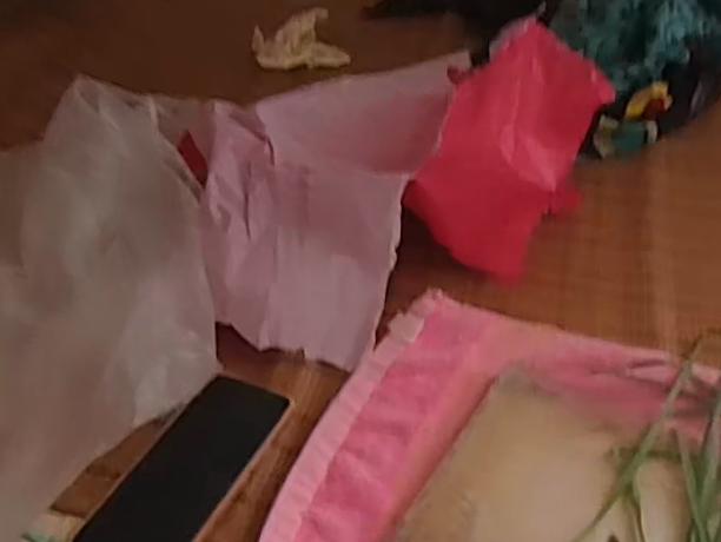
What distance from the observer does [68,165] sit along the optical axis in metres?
0.576

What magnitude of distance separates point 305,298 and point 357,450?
0.462 feet

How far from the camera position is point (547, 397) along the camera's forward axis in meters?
0.525

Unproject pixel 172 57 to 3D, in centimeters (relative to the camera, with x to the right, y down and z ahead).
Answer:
(-23.2, -26.4, 91.9)

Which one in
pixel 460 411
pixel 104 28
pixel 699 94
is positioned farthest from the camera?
pixel 104 28

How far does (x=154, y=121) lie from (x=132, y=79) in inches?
10.49

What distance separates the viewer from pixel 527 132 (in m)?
0.689

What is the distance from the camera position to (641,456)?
1.583ft

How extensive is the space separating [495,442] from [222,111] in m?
0.369

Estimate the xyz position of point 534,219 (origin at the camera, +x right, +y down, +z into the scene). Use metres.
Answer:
(0.149, -0.044, 0.637)

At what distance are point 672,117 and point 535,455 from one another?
1.700 feet

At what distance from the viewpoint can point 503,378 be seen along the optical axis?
1.770 feet

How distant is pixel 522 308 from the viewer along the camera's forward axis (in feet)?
2.101

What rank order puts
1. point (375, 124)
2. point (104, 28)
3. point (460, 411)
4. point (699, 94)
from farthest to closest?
point (104, 28) > point (699, 94) > point (375, 124) > point (460, 411)

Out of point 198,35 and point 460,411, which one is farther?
point 198,35

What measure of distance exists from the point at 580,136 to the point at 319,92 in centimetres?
25.7

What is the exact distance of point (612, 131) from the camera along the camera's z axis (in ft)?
2.599

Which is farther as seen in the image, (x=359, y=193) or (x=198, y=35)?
(x=198, y=35)

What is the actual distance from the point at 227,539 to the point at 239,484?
0.034 meters

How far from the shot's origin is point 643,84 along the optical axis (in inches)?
31.34

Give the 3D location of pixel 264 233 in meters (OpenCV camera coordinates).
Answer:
(-0.080, -0.031, 0.617)

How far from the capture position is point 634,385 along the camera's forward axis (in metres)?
0.541

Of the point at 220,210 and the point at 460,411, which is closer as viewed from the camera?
the point at 460,411
